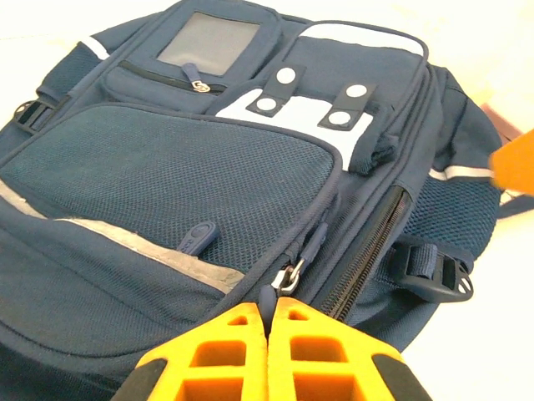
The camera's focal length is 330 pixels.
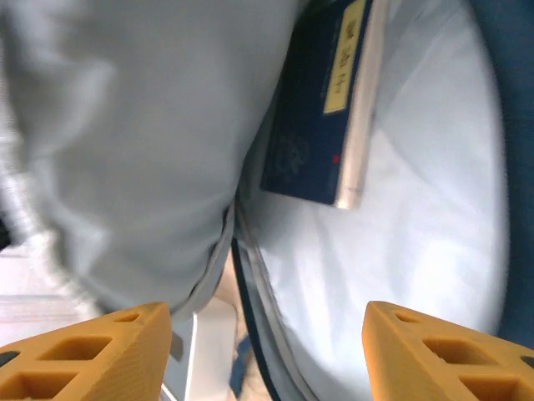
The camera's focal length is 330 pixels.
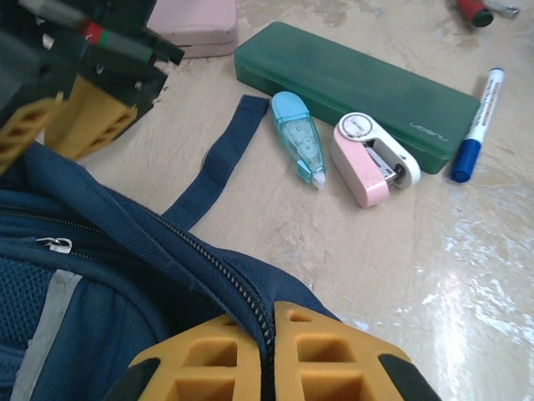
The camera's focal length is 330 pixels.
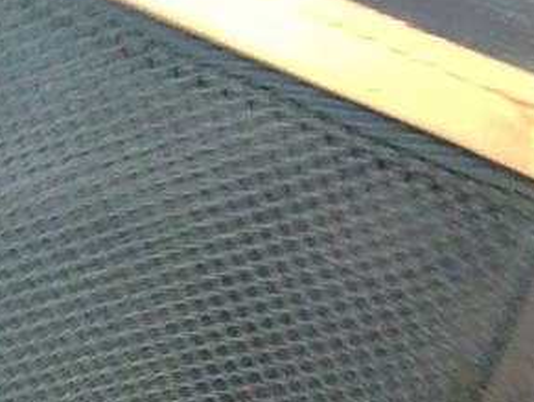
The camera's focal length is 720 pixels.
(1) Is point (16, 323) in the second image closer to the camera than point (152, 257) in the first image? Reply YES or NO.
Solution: NO
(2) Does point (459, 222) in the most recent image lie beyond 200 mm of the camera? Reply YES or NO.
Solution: NO
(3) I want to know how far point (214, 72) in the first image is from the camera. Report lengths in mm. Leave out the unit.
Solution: 282
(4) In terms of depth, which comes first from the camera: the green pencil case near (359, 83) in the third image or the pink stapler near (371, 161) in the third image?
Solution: pink stapler
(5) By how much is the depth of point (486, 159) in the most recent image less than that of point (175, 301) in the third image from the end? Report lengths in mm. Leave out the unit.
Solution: 134
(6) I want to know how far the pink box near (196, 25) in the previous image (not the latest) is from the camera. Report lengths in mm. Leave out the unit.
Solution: 304
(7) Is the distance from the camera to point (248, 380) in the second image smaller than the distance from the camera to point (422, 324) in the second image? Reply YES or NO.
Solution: NO
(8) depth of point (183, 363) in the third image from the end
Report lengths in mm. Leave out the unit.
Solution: 409
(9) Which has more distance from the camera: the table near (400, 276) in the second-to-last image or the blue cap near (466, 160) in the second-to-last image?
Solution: blue cap
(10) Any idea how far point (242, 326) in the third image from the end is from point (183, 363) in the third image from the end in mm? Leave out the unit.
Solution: 85
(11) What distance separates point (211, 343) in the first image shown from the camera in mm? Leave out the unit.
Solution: 71
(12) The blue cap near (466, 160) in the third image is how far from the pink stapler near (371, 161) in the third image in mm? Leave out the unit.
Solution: 74
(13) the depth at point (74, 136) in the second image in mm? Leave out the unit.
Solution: 164
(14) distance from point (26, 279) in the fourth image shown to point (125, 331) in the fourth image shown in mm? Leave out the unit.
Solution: 16
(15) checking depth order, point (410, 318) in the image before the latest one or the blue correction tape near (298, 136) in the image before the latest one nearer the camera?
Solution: point (410, 318) in the image before the latest one
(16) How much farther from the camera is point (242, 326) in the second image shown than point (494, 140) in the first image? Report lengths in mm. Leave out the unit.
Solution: 176
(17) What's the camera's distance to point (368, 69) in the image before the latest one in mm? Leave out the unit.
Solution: 270
